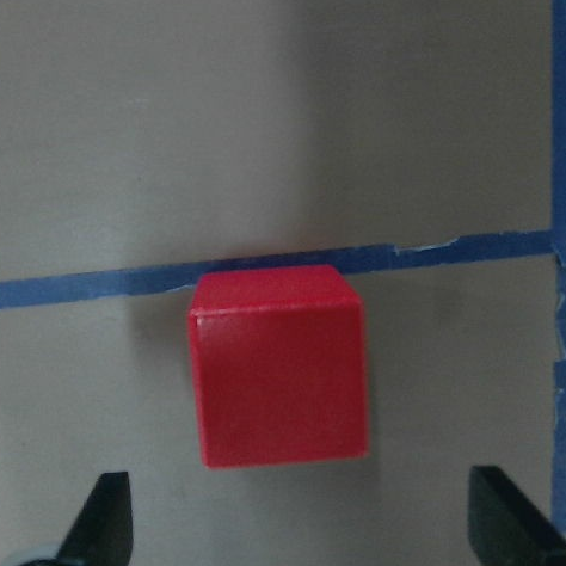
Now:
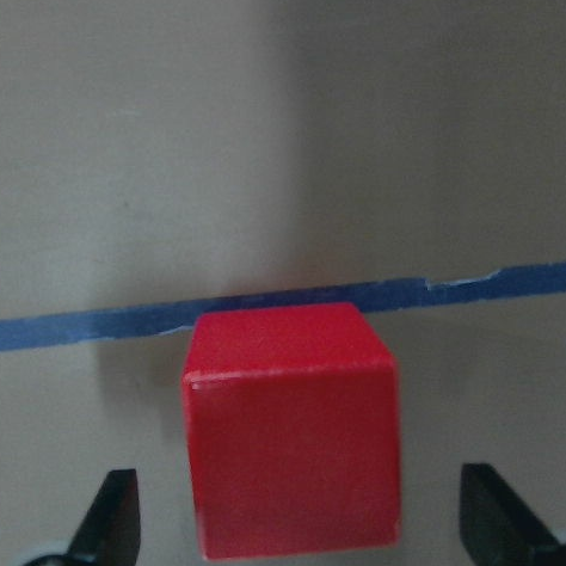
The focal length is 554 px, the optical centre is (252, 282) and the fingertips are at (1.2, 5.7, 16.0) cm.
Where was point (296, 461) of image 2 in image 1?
[280, 382]
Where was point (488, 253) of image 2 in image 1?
[448, 223]
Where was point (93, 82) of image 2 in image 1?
[112, 76]
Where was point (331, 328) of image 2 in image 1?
[311, 280]
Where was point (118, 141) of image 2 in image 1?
[133, 125]
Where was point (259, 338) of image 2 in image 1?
[252, 286]
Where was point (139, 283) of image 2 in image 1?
[149, 247]
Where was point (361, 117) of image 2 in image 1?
[340, 106]
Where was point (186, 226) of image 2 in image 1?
[191, 198]
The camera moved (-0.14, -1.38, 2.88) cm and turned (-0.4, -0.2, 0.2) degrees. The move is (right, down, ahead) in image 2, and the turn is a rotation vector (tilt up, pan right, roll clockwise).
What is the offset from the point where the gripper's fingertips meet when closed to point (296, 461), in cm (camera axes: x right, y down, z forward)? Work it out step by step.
Match in image 1: (280, 382)
Lens distortion: small
Without the rotation = (280, 382) rotated by (0.4, 0.2, -0.2) degrees = (282, 378)
Parallax in y = 378 − 461 = -83 px
Pixels from centre = 378 − 282 = 96 px
Depth = (focal length × move down − pixels from centre × move ahead) / parallax = (554 × (-1.38) − 96 × 2.88) / (-83) = (-764.52 − 276.48) / (-83) = -1041 / (-83) = 12.5 cm
Right of the camera = (x − centre x) × depth / focal length = (296 − 252) × 12.5 / 554 = 1.0 cm
Down from the camera = (y − centre y) × depth / focal length = (461 − 282) × 12.5 / 554 = 4.0 cm
Offset = (right, down, depth) − fingertips = (1.0, 4.0, 12.5) − (1.2, 5.7, 16.0) = (-0.2, -1.7, -3.5) cm
Between the fingers? no
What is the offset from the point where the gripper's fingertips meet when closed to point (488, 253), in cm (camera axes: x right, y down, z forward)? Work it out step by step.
Match in image 1: (448, 223)
Lens distortion: small
Without the rotation = (448, 223) rotated by (0.4, 0.2, -0.2) degrees = (450, 218)
Parallax in x = 450 − 488 = -38 px
Pixels from centre = 450 − 252 = 198 px
Depth = (focal length × move right − pixels from centre × move ahead) / parallax = (554 × (-0.14) − 198 × 2.88) / (-38) = (-77.56 − 570.24) / (-38) = -647.8 / (-38) = 17.0 cm
Right of the camera = (x − centre x) × depth / focal length = (488 − 252) × 17.0 / 554 = 7.2 cm
Down from the camera = (y − centre y) × depth / focal length = (253 − 282) × 17.0 / 554 = -0.9 cm
Offset = (right, down, depth) − fingertips = (7.2, -0.9, 17.0) − (1.2, 5.7, 16.0) = (6.0, -6.6, 1.0) cm
Between the fingers? no
